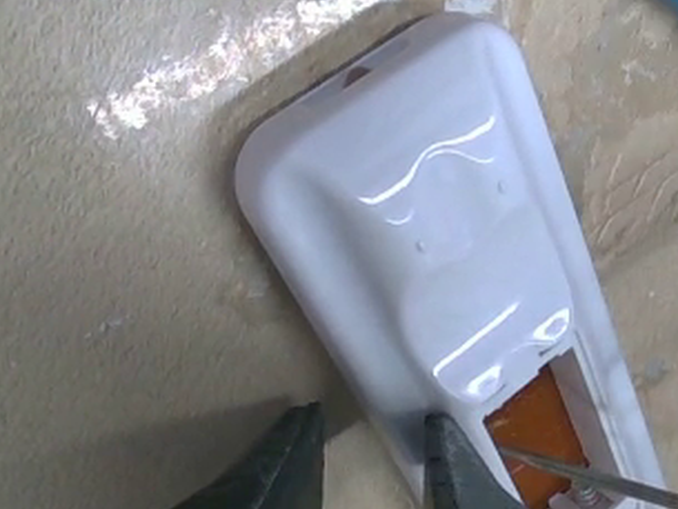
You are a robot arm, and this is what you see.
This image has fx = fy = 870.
How far is the spot at column 285, row 478 from where the picture was taken? (Unit: millimeters) Answer in JSON.
Answer: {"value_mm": 114}
At what distance from the camera does the spot at column 214, row 185 appear? (Unit: millimeters) Answer in JSON.
Answer: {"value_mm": 131}
Distance from the spot at column 339, row 198 to the spot at column 674, row 123? (Unit: millimeters) Answer in JSON.
Answer: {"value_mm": 89}
Compared with the spot at column 674, row 123, is the spot at column 38, row 187 closer to the camera? Answer in JSON.
Answer: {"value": true}
Find the depth of the spot at column 394, row 127. (Unit: millimeters) Answer in JSON.
Answer: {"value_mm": 121}
How far apart, point to point, are the spot at column 354, row 287 and the spot at column 394, row 127? (Unit: millimeters) Answer in JSON.
Answer: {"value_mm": 24}
Is the spot at column 339, row 198 less than 50 mm away from where the picture was taken? Answer in JSON.
Answer: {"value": false}
